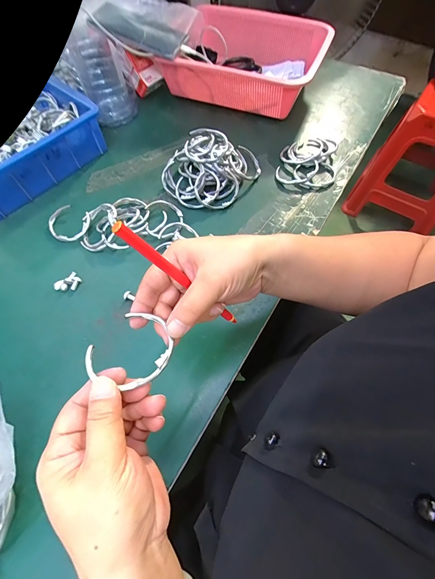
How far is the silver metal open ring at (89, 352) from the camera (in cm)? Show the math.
Edge pixels: (91, 381), (163, 320)
True size parallel to the image plane ~ 7.2 cm
Size in the image = sqrt((163 - 91)**2 + (381 - 320)**2) = 94 px
Focal length ~ 280 px
Distance from the camera = focal length * true size / size in the image = 280 * 7.2 / 94 = 21.4 cm
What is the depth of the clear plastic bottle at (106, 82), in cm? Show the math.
Edge pixels: (79, 27), (125, 123)
True size parallel to the image plane ~ 19.2 cm
Size in the image = sqrt((125 - 79)**2 + (123 - 27)**2) = 106 px
Distance from the camera = focal length * true size / size in the image = 280 * 19.2 / 106 = 50.7 cm
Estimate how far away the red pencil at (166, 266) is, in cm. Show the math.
Edge pixels: (113, 224), (233, 323)
True size parallel to the image plane ~ 13.1 cm
Size in the image = sqrt((233 - 113)**2 + (323 - 224)**2) = 156 px
Distance from the camera = focal length * true size / size in the image = 280 * 13.1 / 156 = 23.5 cm
